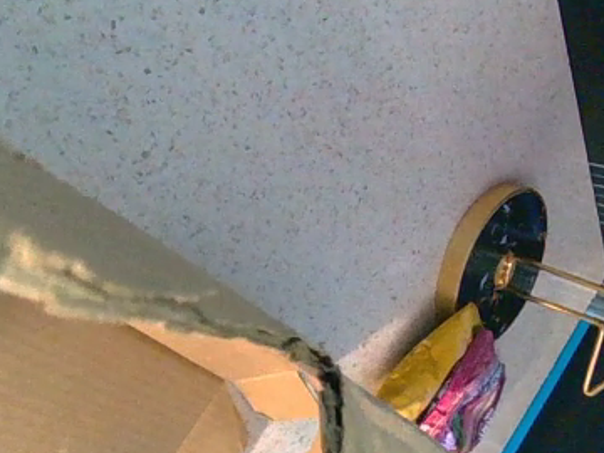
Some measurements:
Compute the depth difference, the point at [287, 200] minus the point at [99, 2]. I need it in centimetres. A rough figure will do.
11 cm
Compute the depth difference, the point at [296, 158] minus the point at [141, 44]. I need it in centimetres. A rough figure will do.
9 cm
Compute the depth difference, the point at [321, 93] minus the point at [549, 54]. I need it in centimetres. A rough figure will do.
-18 cm
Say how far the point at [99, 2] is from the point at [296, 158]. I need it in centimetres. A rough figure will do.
15 cm
